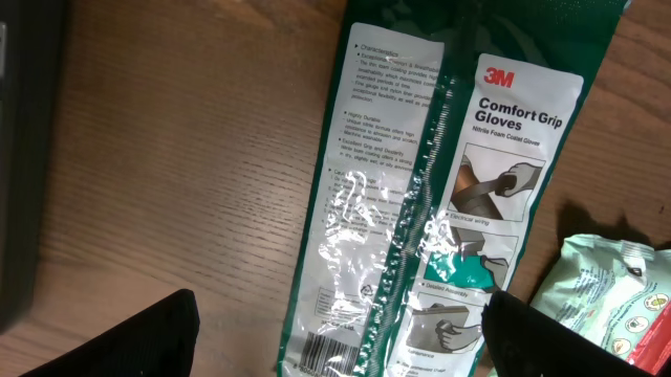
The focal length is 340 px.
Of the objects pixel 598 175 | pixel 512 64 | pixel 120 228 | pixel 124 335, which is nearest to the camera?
pixel 124 335

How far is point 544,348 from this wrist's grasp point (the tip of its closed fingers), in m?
0.051

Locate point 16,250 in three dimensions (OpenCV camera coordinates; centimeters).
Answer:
(-20.1, 3.9, 21.0)

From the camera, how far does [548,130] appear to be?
185 millimetres

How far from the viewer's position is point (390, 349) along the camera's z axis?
22.0cm

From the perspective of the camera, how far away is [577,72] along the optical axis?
7.10 inches

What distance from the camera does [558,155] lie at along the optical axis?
19.5 cm

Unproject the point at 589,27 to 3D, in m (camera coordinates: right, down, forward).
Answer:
(0.131, -0.084, 0.175)

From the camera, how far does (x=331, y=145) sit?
0.193 metres

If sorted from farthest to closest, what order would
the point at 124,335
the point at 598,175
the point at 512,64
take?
1. the point at 598,175
2. the point at 512,64
3. the point at 124,335

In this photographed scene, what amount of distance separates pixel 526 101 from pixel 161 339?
193 mm

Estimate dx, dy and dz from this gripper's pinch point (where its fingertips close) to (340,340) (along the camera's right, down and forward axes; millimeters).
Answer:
(2, 67, 129)

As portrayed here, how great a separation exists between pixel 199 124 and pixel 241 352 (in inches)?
6.59

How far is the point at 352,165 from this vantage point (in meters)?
0.194

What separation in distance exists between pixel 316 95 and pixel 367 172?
0.176 ft

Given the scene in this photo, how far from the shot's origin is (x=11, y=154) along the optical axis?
177mm

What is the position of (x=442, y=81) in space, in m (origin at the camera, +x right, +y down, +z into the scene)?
(0.055, -0.057, 0.179)

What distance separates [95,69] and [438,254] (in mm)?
231

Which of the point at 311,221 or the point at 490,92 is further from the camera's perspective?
the point at 311,221

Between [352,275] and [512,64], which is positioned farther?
[352,275]

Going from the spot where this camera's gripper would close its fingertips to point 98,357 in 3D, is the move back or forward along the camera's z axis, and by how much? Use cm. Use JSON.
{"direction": "back", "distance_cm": 3.5}

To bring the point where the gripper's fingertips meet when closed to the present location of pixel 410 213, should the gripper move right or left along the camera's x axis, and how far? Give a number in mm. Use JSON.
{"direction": "right", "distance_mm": 42}

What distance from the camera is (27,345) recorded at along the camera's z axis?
0.260 meters

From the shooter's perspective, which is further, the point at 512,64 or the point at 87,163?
the point at 87,163

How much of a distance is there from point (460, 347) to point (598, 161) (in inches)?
5.58

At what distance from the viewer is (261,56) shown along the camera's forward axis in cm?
19.4

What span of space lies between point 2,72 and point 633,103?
12.79 inches
